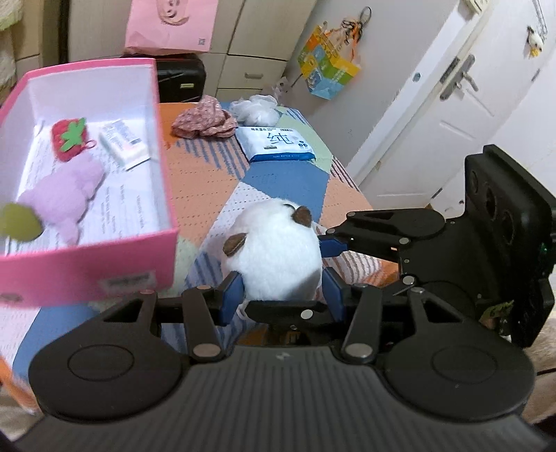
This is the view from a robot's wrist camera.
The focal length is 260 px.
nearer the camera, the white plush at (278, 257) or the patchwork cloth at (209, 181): The white plush.
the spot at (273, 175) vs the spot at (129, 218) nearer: The spot at (129, 218).
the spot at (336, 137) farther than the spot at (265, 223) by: 87.0 centimetres.
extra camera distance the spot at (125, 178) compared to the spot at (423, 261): 13.5 centimetres.
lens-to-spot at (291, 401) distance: 4.2 centimetres.
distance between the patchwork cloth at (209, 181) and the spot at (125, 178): 11.4 centimetres.
